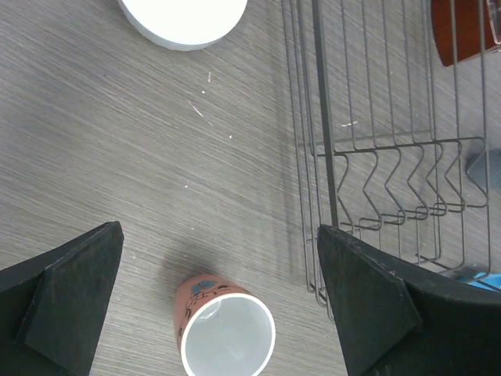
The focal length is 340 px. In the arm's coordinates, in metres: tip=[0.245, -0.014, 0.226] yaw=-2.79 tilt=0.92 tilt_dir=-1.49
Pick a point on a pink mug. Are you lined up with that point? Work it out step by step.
Pink mug: pixel (225, 333)
Going straight down, the gripper lands at: (151, 206)
Gap right in the picture ≈ 0.060 m
Gap up in the picture ≈ -0.117 m
Picture right, in the arm's axes = (cos(yaw), sin(yaw)) = (cos(-2.79), sin(-2.79)) = (-0.939, -0.344)
Picture up, in the arm's axes = (-sin(yaw), cos(yaw)) = (0.344, -0.939)
Move = gap right × picture right + gap up × picture up = 0.060 × (-0.939, -0.344) + (-0.117) × (0.344, -0.939) = (-0.097, 0.089) m
Target = tip + move = (0.245, -0.014) + (-0.097, 0.089) = (0.148, 0.075) m
Distance to move = √((-0.097)² + 0.089²) = 0.132 m
Lined up (within 0.02 m)? 0.132 ≥ 0.02, so no
